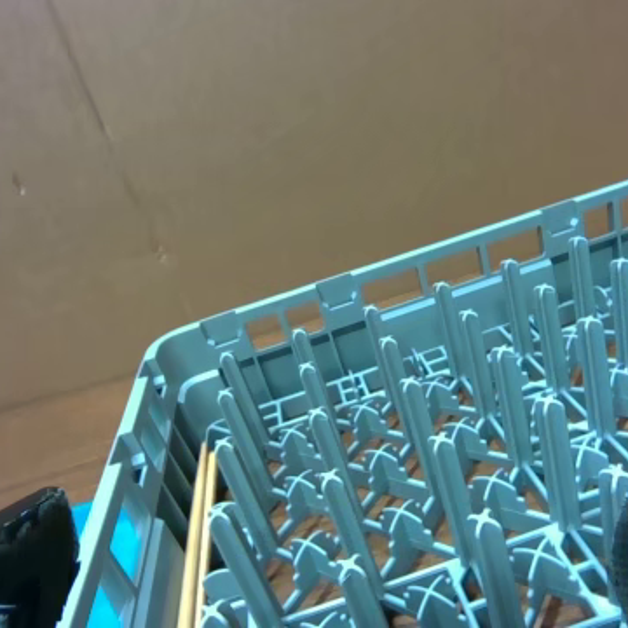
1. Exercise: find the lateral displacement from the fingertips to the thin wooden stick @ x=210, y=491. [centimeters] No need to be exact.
8 cm to the left, roughly.
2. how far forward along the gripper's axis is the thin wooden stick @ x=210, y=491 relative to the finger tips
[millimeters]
The thin wooden stick @ x=210, y=491: 202 mm.
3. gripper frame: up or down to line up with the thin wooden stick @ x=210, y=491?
You'd move down.
